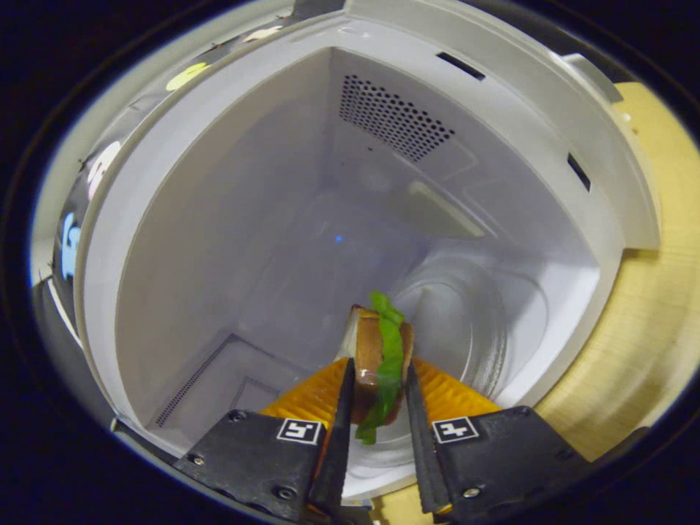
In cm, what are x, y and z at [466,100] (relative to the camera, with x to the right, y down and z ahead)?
(4.2, -7.1, 6.0)

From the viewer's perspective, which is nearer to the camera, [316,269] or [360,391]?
[360,391]

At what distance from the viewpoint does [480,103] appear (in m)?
0.06

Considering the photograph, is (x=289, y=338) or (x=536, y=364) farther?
(x=289, y=338)

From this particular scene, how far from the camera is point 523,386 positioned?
0.09m

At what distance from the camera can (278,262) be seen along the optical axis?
0.33 metres

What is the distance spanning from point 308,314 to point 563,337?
0.32 m

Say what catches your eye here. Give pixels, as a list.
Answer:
- glass turntable [464,329]
- sandwich [379,364]

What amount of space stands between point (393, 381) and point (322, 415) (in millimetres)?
46

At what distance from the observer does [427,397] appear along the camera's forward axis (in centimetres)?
8.6

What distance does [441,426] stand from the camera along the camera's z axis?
2.26 inches

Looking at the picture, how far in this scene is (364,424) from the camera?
10.6cm

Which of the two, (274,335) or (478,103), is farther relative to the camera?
(274,335)

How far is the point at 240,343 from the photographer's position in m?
0.31

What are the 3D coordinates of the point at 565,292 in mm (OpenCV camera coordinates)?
(127, 19, 93)

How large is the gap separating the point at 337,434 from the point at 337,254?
11.42 inches

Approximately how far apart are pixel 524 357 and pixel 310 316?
0.29 m

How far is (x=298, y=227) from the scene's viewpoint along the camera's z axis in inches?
13.06
